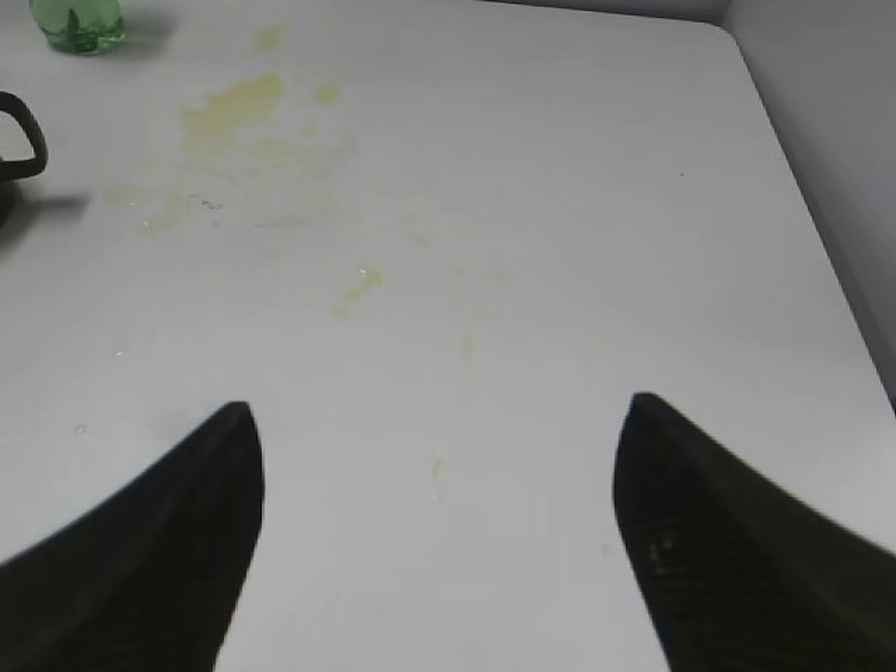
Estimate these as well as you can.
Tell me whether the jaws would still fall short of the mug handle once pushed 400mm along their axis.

no

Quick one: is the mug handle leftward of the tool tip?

yes

